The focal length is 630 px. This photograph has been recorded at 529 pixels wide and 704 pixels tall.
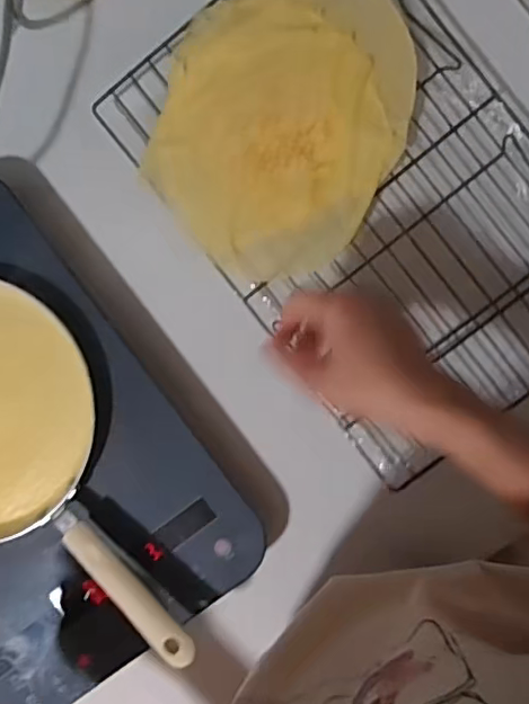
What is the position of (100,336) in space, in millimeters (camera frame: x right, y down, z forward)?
(-131, -12, 502)

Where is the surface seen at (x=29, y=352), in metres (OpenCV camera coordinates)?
(-0.201, 0.001, 0.534)

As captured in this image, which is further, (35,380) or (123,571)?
(35,380)

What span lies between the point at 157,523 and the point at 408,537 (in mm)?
292

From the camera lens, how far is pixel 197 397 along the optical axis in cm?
52.1

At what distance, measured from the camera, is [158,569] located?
50.6cm

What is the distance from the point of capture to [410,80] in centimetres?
50.3

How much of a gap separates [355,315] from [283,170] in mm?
187

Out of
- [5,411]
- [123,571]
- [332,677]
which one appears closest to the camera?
[332,677]

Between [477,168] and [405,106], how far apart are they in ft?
0.245

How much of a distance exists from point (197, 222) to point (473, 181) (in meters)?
0.220

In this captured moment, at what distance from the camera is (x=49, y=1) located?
0.539 metres

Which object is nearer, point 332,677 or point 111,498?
point 332,677

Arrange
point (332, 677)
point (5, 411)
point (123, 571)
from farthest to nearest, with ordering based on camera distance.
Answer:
1. point (5, 411)
2. point (123, 571)
3. point (332, 677)

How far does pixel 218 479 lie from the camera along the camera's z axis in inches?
19.80

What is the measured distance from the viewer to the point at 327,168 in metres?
0.508

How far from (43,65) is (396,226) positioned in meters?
0.335

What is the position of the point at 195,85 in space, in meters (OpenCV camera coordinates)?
(-0.054, -0.208, 0.509)

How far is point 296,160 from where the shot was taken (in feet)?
1.668

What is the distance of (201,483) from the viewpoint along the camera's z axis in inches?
19.82

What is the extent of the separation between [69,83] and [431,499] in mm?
531

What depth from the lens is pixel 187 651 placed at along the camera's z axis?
18.08 inches
